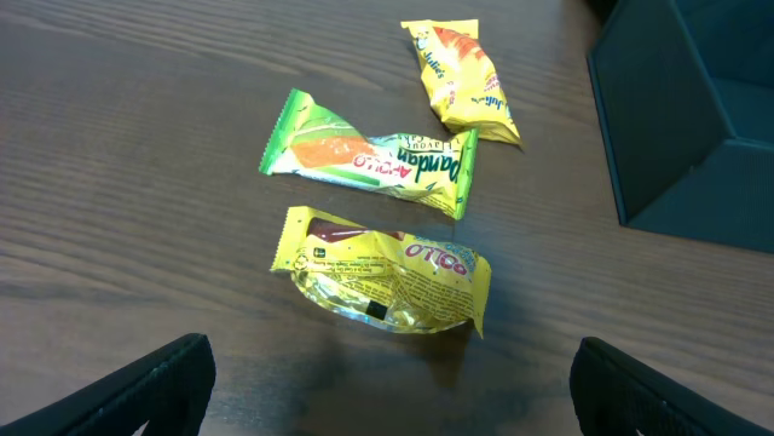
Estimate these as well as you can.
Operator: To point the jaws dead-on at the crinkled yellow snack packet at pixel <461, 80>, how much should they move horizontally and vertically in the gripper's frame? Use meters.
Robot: The in-plane displacement from the gripper axis to the crinkled yellow snack packet at pixel <461, 80> amounts to 0.048 m to the right and 0.039 m up.
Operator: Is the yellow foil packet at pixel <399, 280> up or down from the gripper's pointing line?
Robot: For pointing at the yellow foil packet at pixel <399, 280>, the required vertical shift in the gripper's own frame is down.
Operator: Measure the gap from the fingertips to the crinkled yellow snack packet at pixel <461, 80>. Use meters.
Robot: The fingertips are 0.215 m from the crinkled yellow snack packet at pixel <461, 80>.
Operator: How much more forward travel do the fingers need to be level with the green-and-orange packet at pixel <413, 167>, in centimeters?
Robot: It's 14.3 cm.
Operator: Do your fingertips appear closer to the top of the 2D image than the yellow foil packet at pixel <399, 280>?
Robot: No.
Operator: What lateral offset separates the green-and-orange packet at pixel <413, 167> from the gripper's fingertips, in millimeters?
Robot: It's 13 mm to the right.
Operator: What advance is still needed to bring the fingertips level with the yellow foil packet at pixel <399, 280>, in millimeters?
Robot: I'd say 83 mm.
